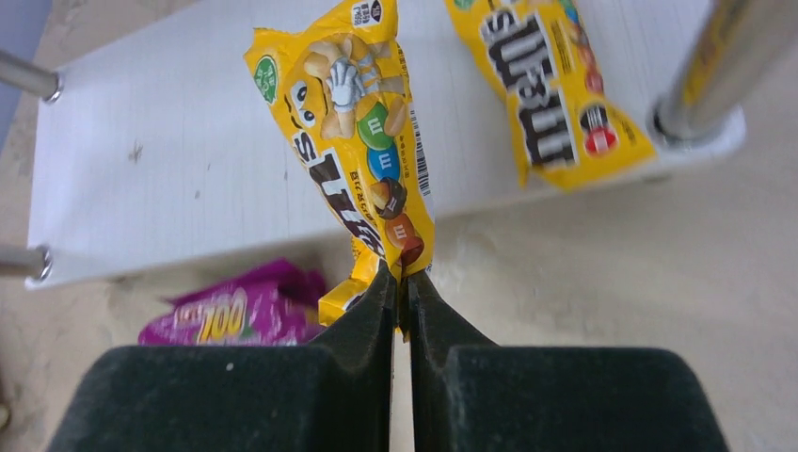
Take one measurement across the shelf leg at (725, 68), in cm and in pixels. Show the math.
True size: about 2.2 cm
Edge pixels: (691, 49), (754, 85)
Size in pixels = sqrt((754 - 691)^2 + (85 - 49)^2) = 73 px
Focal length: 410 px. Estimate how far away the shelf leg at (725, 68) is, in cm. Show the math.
Depth = focal length * true size / size in pixels = 410 * 2.2 / 73 = 12.4 cm
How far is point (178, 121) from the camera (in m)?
0.298
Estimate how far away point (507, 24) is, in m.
0.187
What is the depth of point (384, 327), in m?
0.091
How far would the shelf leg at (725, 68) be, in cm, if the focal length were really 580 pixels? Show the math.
Depth = focal length * true size / size in pixels = 580 * 2.2 / 73 = 17.5 cm
